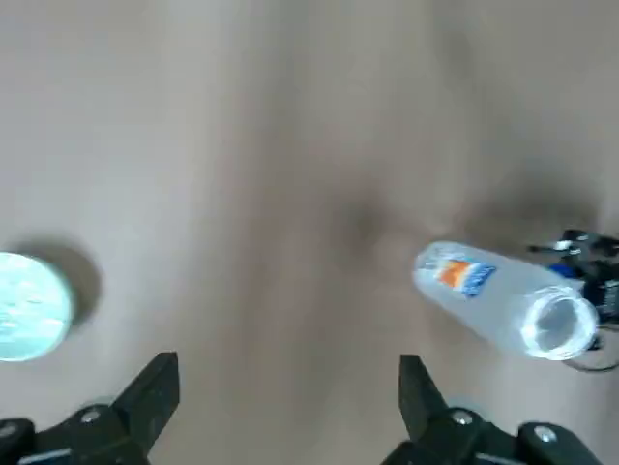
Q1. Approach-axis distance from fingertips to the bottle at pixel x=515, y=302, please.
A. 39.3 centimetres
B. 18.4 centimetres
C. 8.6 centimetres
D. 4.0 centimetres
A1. B

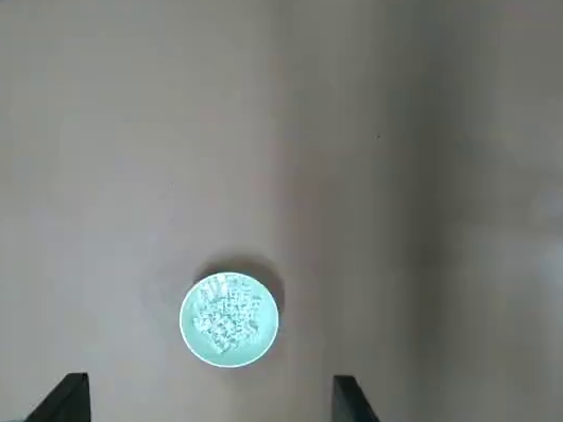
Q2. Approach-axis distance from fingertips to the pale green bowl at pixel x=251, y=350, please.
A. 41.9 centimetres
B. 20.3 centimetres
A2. A

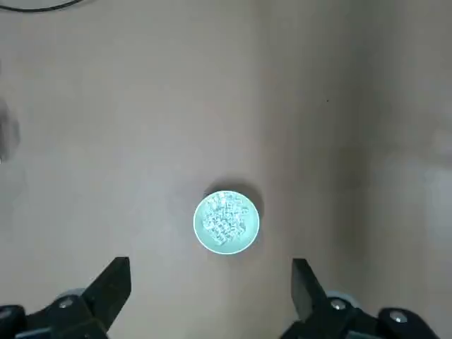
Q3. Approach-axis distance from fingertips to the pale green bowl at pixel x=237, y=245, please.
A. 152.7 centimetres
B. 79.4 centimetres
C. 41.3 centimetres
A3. C

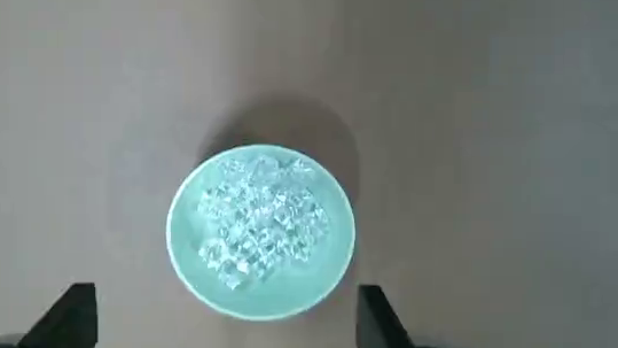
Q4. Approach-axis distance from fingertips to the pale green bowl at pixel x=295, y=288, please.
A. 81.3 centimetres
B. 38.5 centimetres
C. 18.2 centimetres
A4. C

